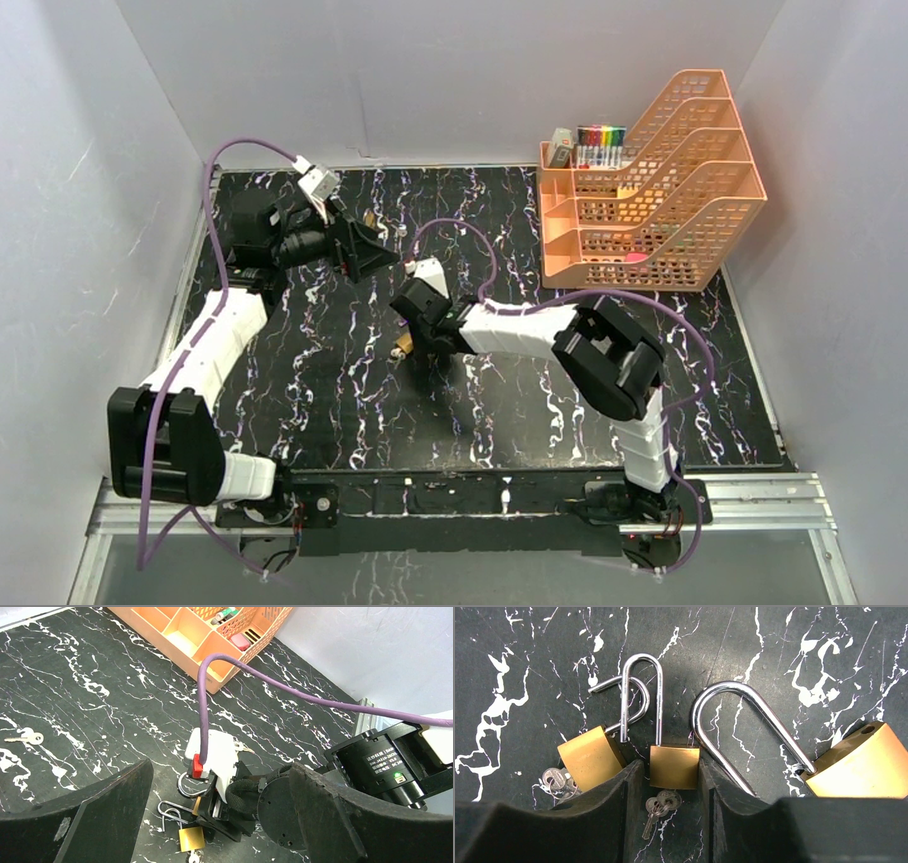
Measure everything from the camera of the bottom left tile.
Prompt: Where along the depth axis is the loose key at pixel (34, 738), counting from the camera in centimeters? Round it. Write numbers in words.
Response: Thirty-three centimetres

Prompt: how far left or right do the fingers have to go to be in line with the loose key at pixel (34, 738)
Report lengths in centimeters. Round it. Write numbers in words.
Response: Left: twenty-seven centimetres

